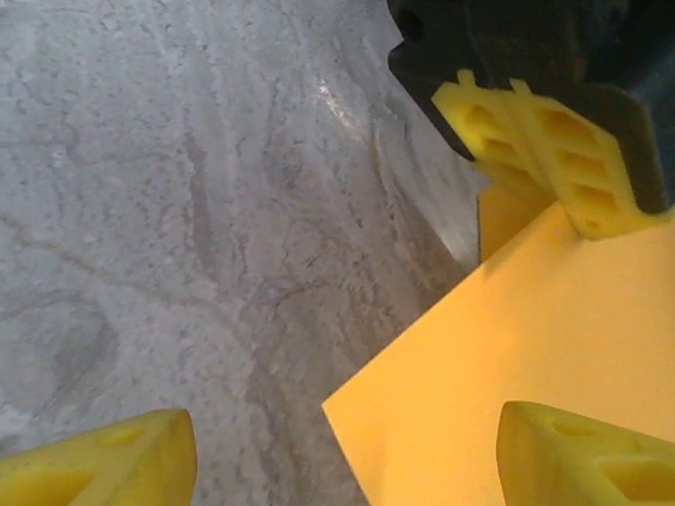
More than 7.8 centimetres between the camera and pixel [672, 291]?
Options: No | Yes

Yes

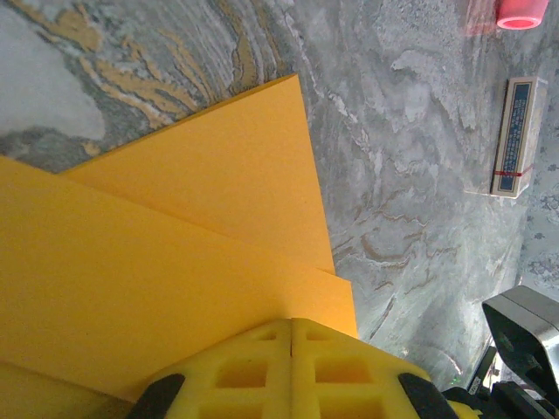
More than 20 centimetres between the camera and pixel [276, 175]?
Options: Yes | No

No

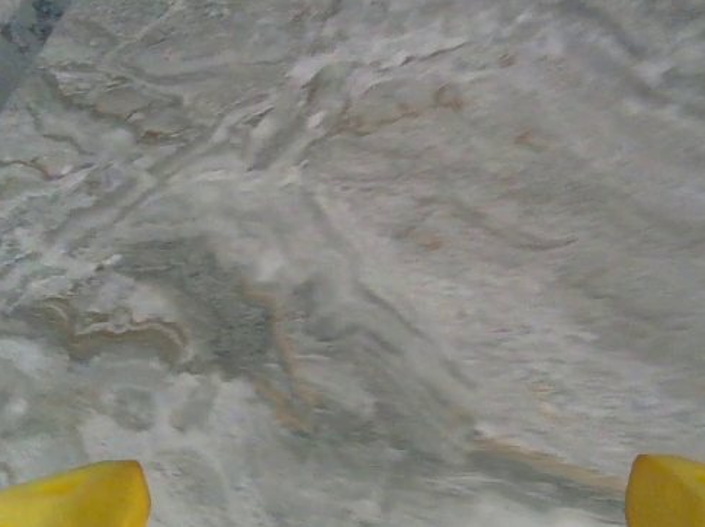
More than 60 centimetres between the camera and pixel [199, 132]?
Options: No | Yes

No

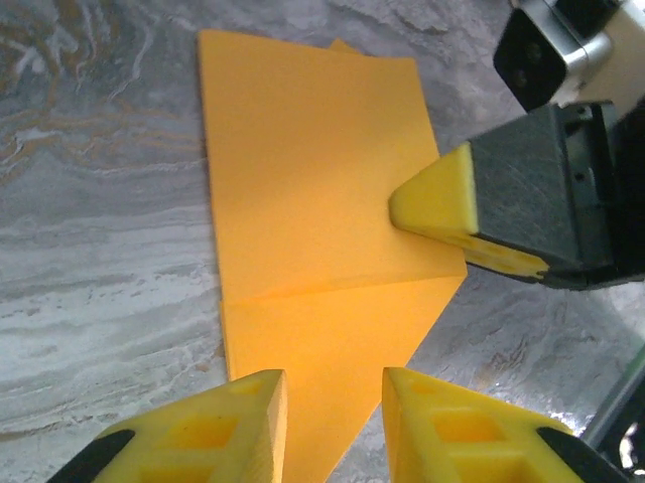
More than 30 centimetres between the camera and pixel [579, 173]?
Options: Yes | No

No

